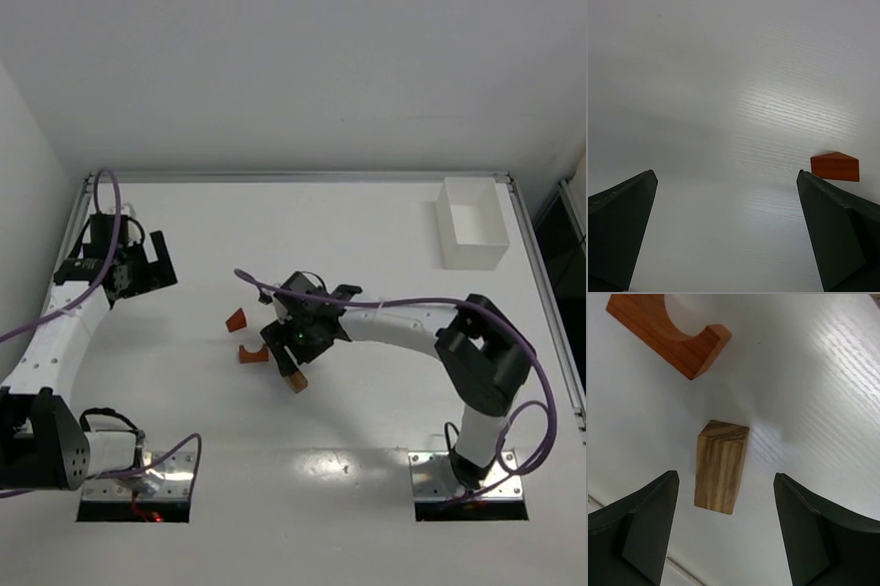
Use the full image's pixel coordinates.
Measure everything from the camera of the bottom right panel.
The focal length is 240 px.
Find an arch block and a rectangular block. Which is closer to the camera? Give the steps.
Arch block: pixel (666, 333), depth ≈ 13.3 cm
Rectangular block: pixel (720, 466), depth ≈ 15.7 cm
Compare the depths: 13.3 < 15.7
Closer to the camera: arch block
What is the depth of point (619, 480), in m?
0.227
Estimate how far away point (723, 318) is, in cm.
14.3
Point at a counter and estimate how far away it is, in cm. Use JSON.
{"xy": [846, 391], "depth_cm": 14.6}
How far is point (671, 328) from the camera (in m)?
0.144
